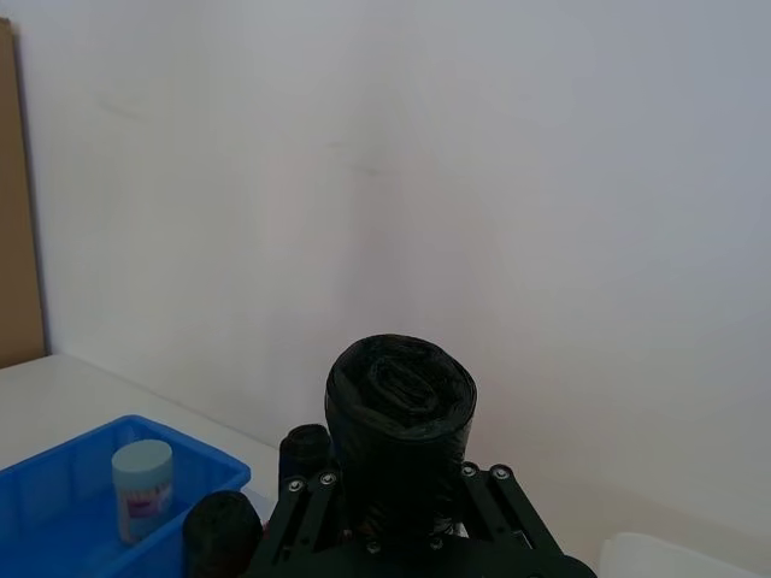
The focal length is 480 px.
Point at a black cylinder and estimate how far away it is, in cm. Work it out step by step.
Position in the image: (400, 396)
Endpoints: (329, 429), (463, 450)
Apparent span = √((463 − 329)² + (450 − 429)²) = 136 px
Real span ≈ 3.5 cm
Distance = focal length × real span ÷ apparent span = 480 × 3.5 ÷ 136 = 12.4 cm
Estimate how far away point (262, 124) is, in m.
0.51
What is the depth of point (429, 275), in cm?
45.5
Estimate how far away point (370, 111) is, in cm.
45.1
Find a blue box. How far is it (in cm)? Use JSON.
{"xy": [57, 494], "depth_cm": 44.5}
